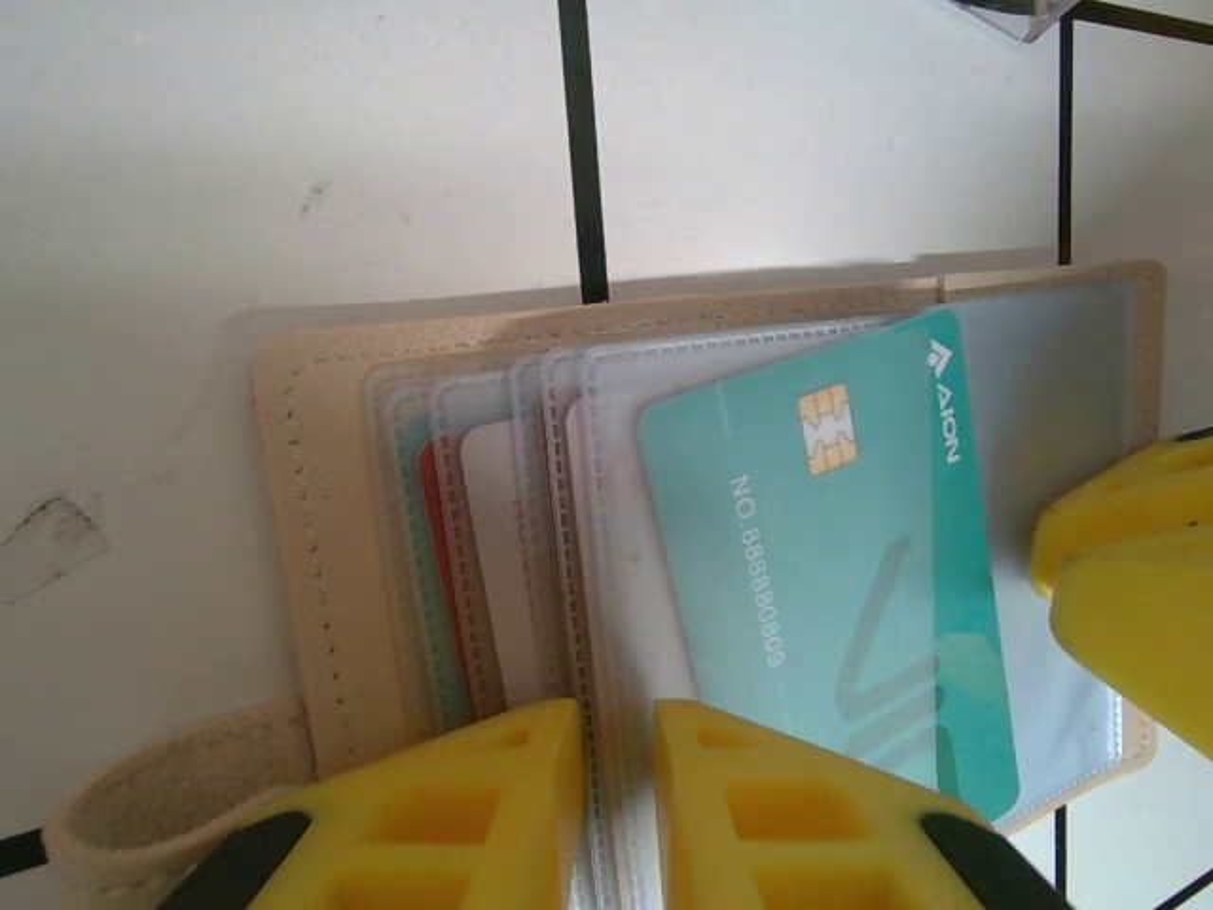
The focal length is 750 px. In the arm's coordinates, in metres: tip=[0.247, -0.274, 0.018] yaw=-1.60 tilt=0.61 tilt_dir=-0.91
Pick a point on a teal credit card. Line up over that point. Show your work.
Teal credit card: pixel (834, 571)
Going straight down, the gripper lands at: (609, 728)
Error right in the picture ≈ 0.036 m
Error up in the picture ≈ 0.017 m
Picture right, in the arm's axes = (cos(yaw), sin(yaw)) = (cos(-1.60), sin(-1.60)) = (-0.029, -1.000)
Picture up, in the arm's axes = (-sin(yaw), cos(yaw)) = (1.000, -0.029)
Move = error right × picture right + error up × picture up = 0.036 × (-0.029, -1.000) + 0.017 × (1.000, -0.029) = (0.016, -0.036) m
Goal = tip + move = (0.247, -0.274) + (0.016, -0.036) = (0.263, -0.310) m
Length of the move = √(0.016² + (-0.036)²) = 0.039 m
Lined up before the move (within 0.02 m)? 0.039 ≥ 0.02, so no
